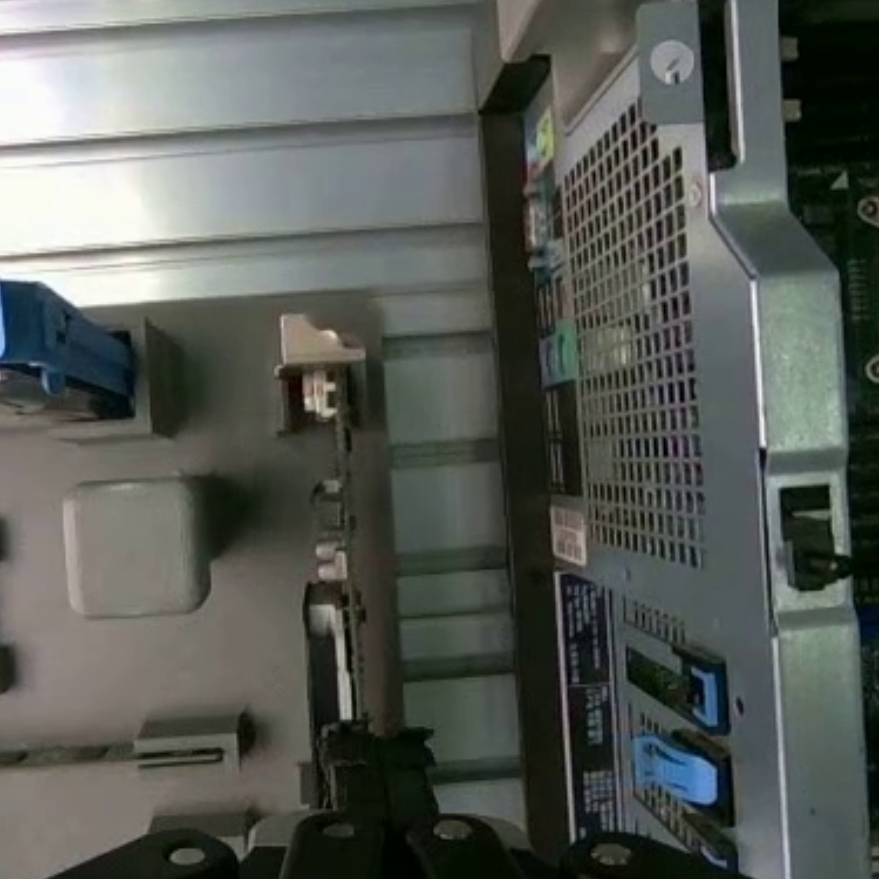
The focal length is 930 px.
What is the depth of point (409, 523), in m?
0.341
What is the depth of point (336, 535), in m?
0.264
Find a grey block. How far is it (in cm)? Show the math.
Position in the image: (137, 535)
Opposite edges: (65, 554), (208, 543)
Size in pixels = √((208 − 65)² + (554 − 543)²) = 143 px
Actual size ≈ 3.0 cm
Distance = focal length × actual size / size in pixels = 930 × 3.0 / 143 = 19.5 cm
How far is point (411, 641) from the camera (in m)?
0.342
